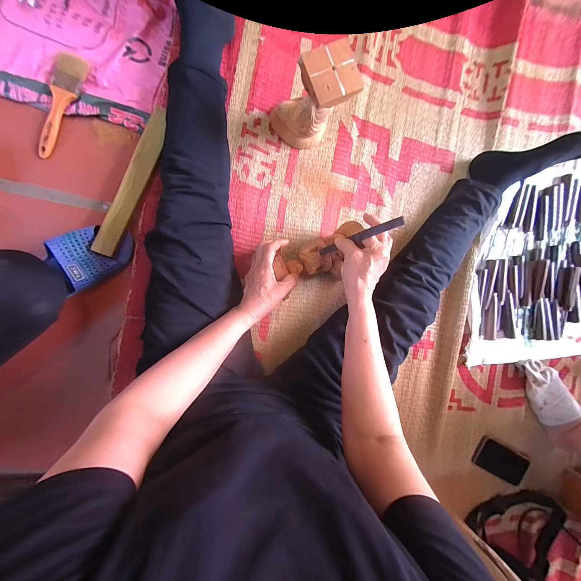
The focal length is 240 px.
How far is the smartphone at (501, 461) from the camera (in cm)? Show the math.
Edge pixels: (476, 448), (525, 474)
True size across the line of sight ≈ 14.4 cm
Size in pixels = sqrt((525 - 476)^2 + (474 - 448)^2) = 55 px
Depth = focal length * true size / size in pixels = 240 * 14.4 / 55 = 62.8 cm
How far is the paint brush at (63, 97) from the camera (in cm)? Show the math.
Edge pixels: (75, 55), (40, 158)
True size across the line of sight ≈ 19.1 cm
Size in pixels = sqrt((75 - 40)^2 + (158 - 55)^2) = 109 px
Depth = focal length * true size / size in pixels = 240 * 19.1 / 109 = 42.1 cm
